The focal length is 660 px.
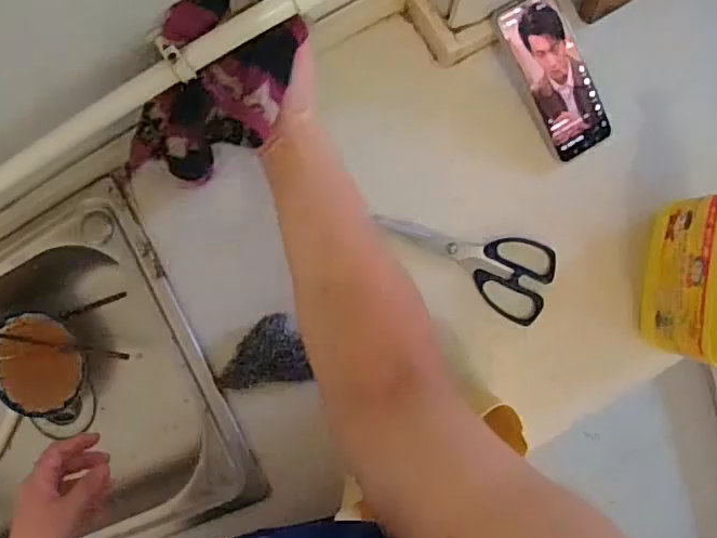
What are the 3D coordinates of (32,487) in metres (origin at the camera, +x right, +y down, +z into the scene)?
(-0.261, 0.184, 0.478)

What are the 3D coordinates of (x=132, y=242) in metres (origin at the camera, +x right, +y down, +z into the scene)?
(-0.237, -0.029, 0.670)

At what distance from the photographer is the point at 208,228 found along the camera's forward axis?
67.6 centimetres

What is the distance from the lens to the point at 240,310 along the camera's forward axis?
2.233 feet

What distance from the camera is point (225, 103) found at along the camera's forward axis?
498 millimetres

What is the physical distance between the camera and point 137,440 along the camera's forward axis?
32.48 inches

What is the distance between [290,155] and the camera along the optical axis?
1.666ft

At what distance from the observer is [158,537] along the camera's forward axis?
652mm

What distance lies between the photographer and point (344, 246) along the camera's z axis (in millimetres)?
477

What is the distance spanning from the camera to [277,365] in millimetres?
655

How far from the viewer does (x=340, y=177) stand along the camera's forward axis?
0.497m

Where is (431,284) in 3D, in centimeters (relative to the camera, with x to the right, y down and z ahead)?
(7.6, 1.5, 67.7)
